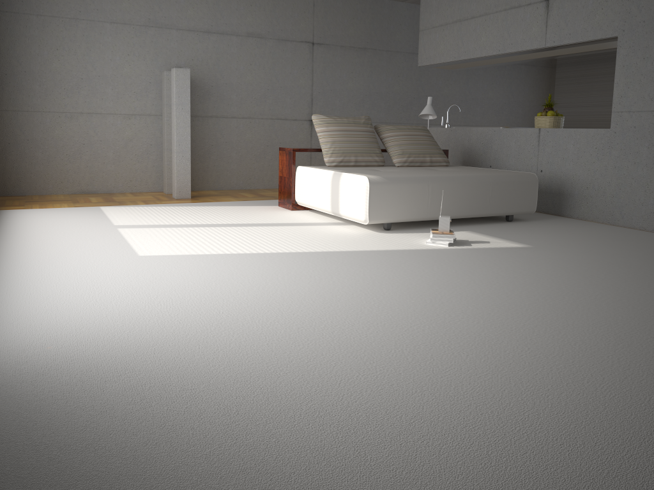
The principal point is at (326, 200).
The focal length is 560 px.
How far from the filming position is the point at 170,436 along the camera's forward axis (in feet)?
5.50

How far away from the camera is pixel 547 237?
514 centimetres

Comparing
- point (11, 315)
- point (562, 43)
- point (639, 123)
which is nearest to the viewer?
point (11, 315)

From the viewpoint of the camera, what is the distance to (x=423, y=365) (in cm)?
224

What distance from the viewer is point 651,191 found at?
18.3 ft

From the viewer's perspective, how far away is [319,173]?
5.91m

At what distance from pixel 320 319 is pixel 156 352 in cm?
80

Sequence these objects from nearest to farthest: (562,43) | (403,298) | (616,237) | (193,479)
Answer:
1. (193,479)
2. (403,298)
3. (616,237)
4. (562,43)

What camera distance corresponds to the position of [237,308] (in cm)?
290

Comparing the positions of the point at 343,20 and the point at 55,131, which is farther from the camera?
the point at 343,20

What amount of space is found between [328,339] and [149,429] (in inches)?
37.5

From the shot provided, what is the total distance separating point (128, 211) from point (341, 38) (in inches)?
187

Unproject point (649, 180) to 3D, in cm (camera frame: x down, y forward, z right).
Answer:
(-19, 559, 319)

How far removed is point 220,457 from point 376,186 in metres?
3.70

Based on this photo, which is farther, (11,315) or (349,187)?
(349,187)

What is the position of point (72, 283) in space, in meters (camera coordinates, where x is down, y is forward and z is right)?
(0.49, 3.29, -1.48)

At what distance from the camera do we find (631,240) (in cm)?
507

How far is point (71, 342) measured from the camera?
239cm

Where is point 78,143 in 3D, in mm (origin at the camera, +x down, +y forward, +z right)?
(-753, 7586, -3334)

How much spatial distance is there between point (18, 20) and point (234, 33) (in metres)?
2.82

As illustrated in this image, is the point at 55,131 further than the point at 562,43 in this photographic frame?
Yes

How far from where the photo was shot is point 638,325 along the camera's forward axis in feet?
9.09

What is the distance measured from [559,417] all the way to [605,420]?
147 millimetres
